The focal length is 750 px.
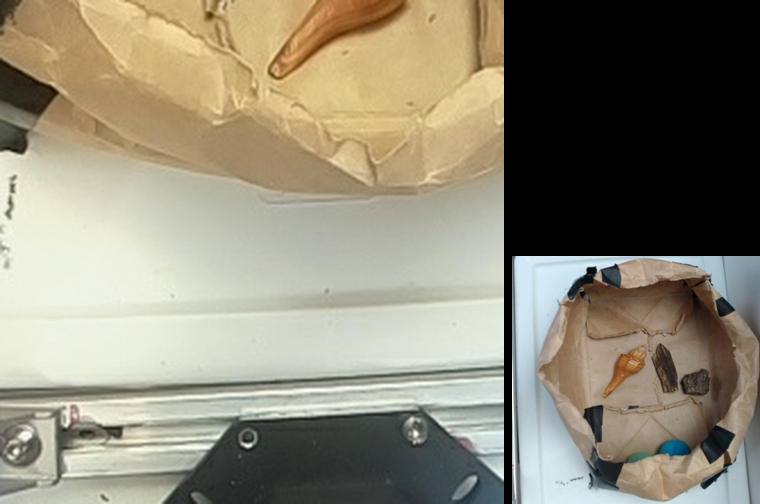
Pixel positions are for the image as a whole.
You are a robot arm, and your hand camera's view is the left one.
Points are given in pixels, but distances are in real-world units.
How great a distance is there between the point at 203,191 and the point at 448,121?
0.141m

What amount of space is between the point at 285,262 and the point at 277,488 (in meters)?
0.081

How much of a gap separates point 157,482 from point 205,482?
0.031 m

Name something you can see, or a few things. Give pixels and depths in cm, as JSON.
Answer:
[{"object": "white lid", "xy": [337, 253], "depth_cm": 28.9}]

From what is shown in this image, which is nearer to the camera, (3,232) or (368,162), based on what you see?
(368,162)

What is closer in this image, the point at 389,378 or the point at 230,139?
the point at 230,139

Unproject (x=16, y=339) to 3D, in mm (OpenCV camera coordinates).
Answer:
(-91, 34, 291)

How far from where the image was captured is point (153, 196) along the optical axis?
0.949ft

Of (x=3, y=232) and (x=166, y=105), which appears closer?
(x=166, y=105)

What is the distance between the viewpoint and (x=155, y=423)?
29.2 cm

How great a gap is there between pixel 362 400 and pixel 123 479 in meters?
0.096

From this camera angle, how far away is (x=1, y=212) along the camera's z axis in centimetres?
29.0

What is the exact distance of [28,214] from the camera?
0.290 m

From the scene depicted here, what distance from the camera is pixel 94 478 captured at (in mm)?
293

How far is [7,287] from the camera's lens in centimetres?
29.1

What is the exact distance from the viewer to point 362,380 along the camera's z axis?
29.1cm

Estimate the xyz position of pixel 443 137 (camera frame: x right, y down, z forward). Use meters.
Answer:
(0.042, -0.025, 0.163)

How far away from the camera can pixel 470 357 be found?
0.289 m
